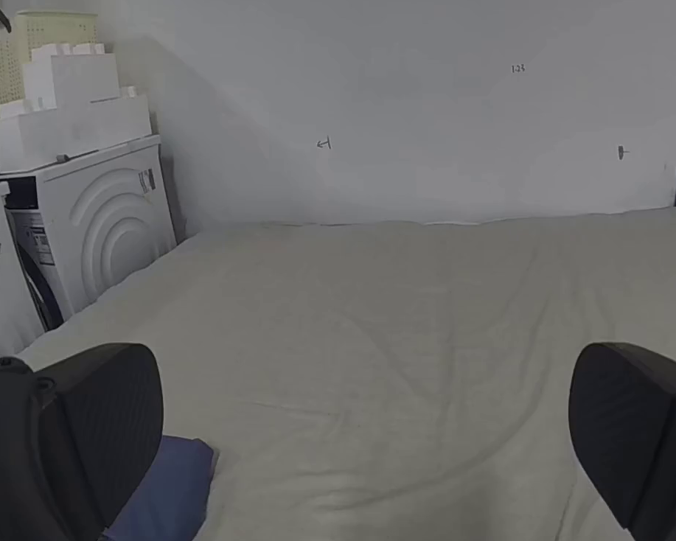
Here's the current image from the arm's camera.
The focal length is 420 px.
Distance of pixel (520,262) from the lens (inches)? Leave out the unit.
36.7
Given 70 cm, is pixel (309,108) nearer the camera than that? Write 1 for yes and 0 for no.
0
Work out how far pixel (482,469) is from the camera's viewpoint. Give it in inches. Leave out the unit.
18.8
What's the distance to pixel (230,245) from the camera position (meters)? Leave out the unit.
1.254
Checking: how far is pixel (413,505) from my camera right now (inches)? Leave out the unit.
17.8
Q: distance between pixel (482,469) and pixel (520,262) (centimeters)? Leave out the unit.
58.2
